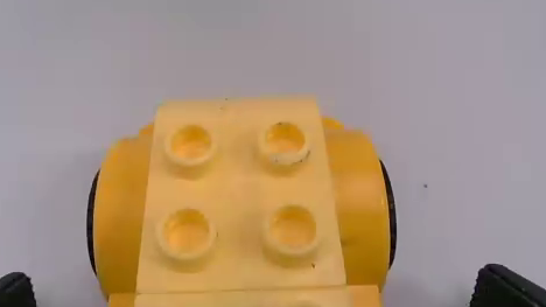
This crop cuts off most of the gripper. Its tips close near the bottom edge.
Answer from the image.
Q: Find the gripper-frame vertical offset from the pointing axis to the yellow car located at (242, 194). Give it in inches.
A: Up: 1.2 inches
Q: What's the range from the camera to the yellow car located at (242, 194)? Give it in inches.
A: 3.0 inches
